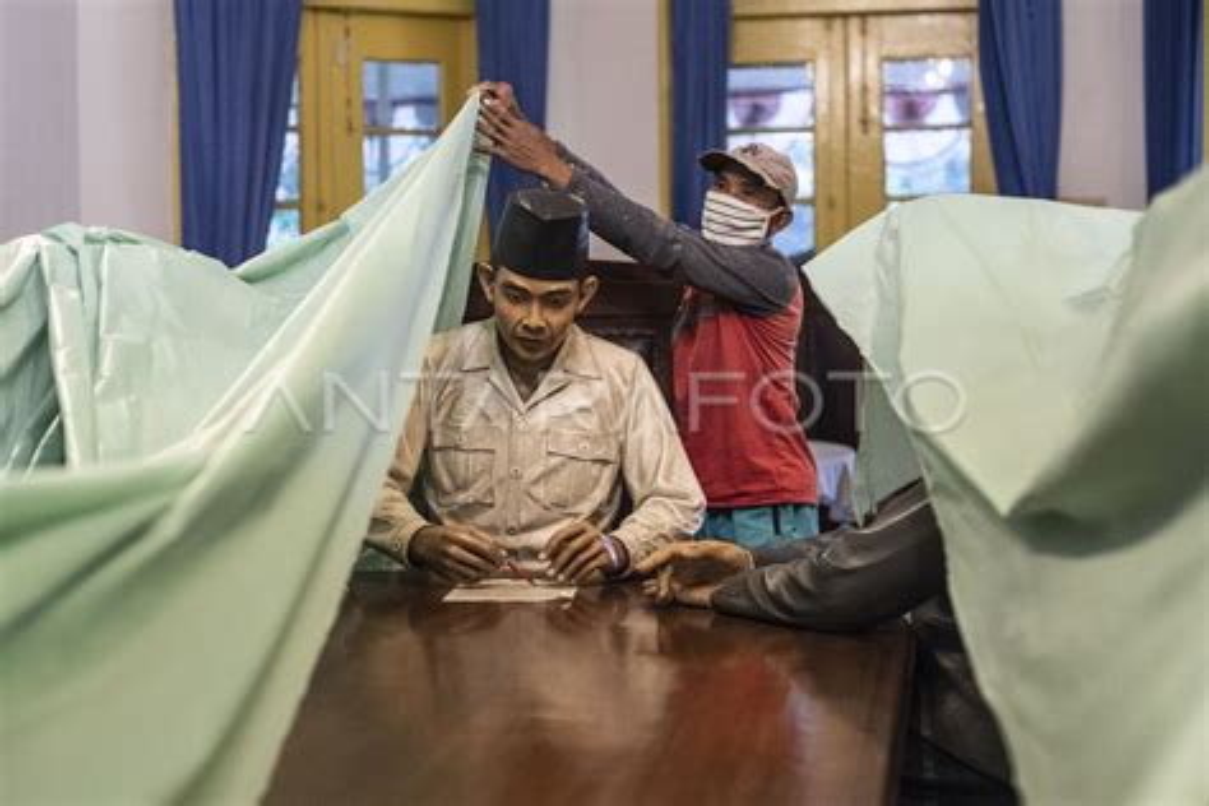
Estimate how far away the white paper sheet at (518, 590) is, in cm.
229.3
